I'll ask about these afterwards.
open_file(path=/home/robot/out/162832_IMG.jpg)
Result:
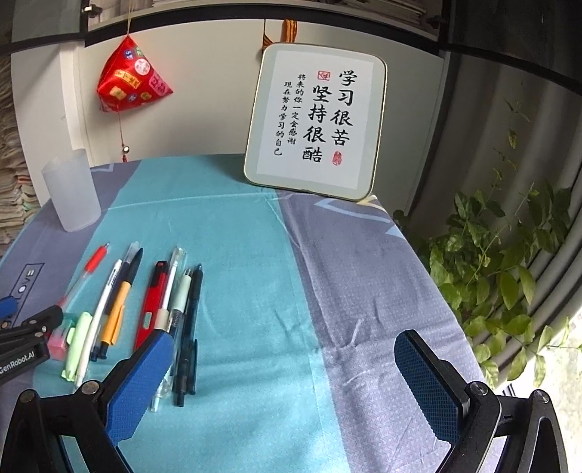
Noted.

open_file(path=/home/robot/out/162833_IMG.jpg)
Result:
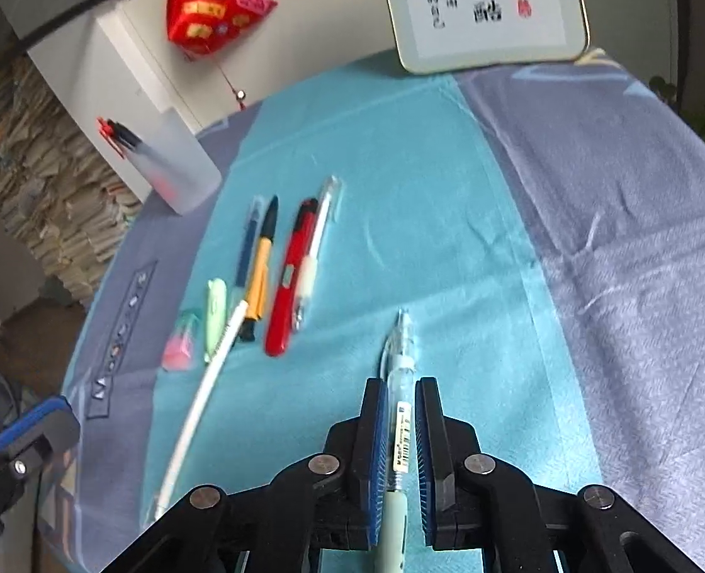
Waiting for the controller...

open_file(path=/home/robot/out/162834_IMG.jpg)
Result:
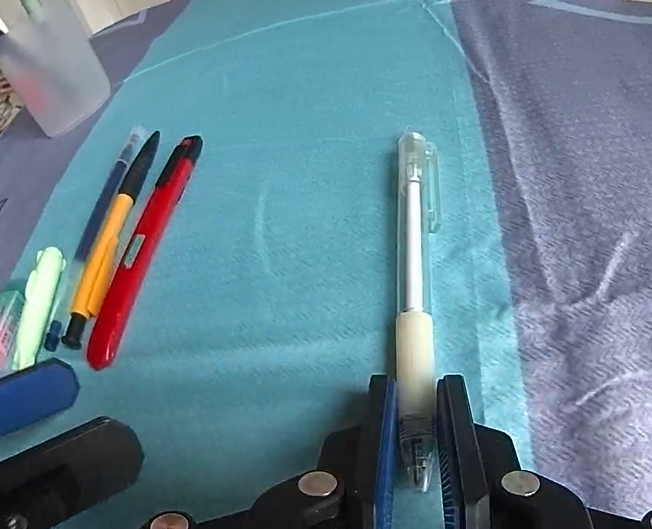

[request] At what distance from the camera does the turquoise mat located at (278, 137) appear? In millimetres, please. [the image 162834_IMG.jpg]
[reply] About 224 millimeters.
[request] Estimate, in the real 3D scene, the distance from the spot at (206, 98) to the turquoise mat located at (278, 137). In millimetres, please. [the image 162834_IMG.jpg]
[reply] Just about 83 millimeters.
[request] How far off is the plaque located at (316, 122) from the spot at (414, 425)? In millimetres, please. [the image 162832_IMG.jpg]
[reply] The distance is about 379 millimeters.
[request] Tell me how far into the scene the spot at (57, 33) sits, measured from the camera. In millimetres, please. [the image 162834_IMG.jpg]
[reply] Its depth is about 281 millimeters.
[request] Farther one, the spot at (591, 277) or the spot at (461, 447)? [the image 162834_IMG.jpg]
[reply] I'd go with the spot at (591, 277).
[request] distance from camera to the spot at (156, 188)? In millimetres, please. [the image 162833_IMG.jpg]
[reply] I'd estimate 366 millimeters.
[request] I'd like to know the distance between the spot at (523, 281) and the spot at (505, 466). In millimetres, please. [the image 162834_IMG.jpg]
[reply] That's roughly 70 millimeters.
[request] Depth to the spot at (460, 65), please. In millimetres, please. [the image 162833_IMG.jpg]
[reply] Close to 327 millimeters.
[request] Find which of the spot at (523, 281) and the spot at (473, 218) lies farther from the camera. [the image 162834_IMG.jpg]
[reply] The spot at (473, 218) is farther.
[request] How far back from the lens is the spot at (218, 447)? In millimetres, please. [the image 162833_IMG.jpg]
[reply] The depth is 192 millimeters.
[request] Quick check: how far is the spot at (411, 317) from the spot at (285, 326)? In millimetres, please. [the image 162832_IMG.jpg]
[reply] approx 118 millimeters
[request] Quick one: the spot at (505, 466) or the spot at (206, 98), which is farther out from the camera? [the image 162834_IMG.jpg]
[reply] That would be the spot at (206, 98).
